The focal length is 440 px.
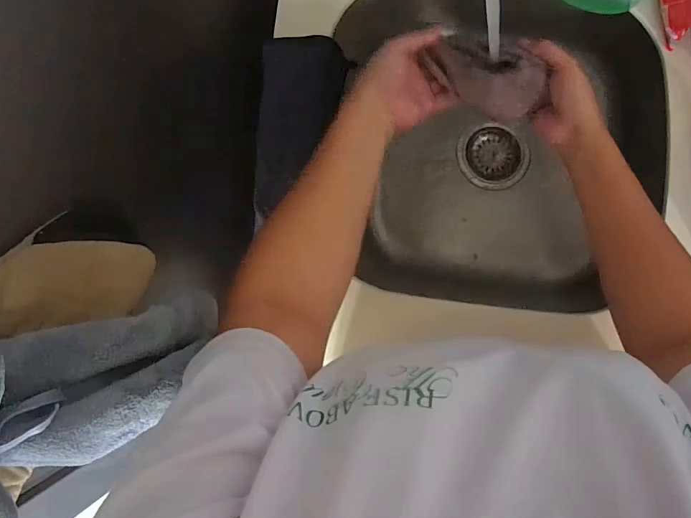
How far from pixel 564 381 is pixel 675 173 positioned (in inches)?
12.62

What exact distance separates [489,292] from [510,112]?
0.759 ft

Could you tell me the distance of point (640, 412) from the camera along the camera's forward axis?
167 mm

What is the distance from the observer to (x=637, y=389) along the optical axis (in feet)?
0.594

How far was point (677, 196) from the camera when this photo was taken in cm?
36.1

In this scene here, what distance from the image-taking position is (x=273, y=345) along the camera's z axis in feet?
0.897

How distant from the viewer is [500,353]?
0.230 m

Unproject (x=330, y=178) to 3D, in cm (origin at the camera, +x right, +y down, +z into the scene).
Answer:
(-1.2, -6.4, 35.0)

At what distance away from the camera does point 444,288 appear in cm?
56.0

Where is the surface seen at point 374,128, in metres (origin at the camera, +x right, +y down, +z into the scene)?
(0.025, -0.118, 0.386)

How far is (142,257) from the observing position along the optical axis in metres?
0.310

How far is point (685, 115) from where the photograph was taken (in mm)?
344

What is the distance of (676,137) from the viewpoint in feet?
1.161

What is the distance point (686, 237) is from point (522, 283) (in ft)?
0.730

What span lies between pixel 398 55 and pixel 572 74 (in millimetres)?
166

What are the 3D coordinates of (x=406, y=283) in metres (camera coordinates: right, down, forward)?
(0.080, 0.032, 0.578)

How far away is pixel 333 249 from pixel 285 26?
0.315 metres
